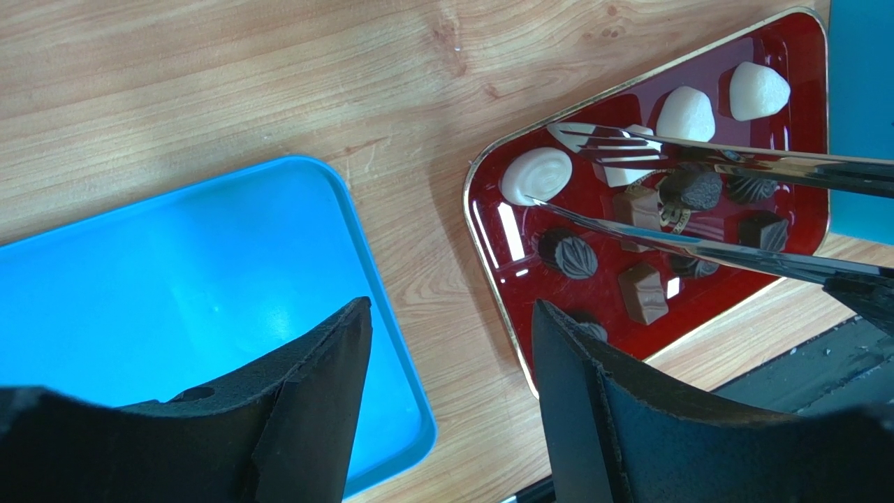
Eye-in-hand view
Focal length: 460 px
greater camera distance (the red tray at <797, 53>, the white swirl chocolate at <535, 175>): red tray
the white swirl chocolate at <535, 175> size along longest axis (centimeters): 4.0
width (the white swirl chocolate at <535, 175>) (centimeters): 2.7
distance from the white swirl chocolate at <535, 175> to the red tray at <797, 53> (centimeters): 18.8
